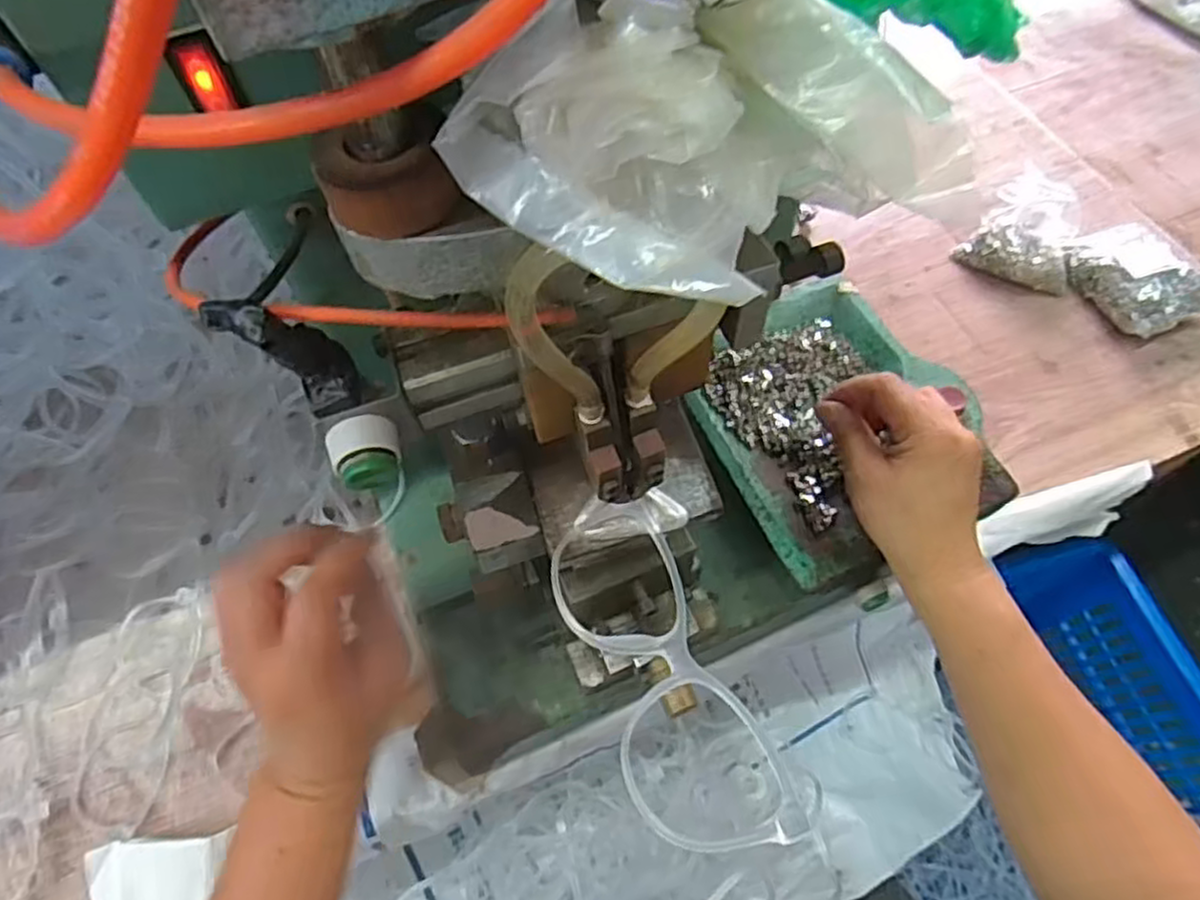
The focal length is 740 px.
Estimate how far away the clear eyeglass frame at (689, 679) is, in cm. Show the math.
Edges: (591, 498), (735, 853)
Real size ≈ 14.4 cm
Size in pixels = √((735 − 591)² + (853 − 498)²) = 383 px
Depth = focal length × real size ÷ size in pixels = 740 × 14.4 ÷ 383 = 27.8 cm
